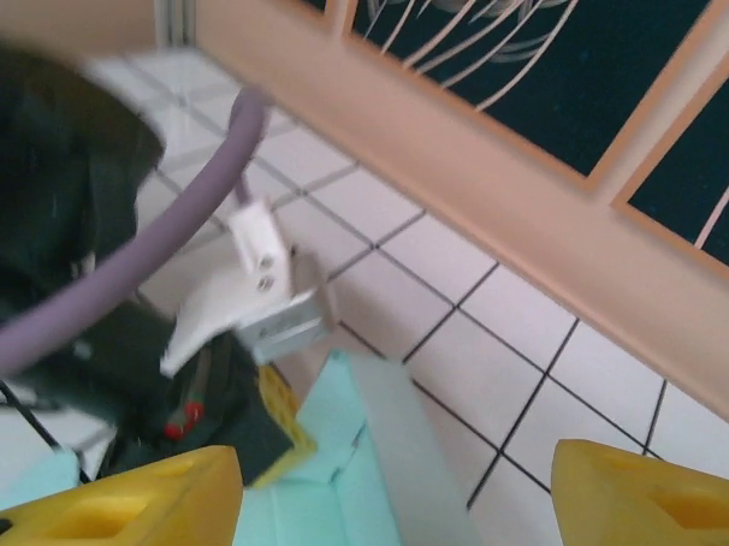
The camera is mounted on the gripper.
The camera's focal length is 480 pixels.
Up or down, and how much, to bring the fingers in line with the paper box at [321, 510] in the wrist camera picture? About 17.4 cm down.
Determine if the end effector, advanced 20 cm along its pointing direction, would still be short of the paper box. nope
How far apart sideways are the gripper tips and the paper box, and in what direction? Around 4.1 cm left.
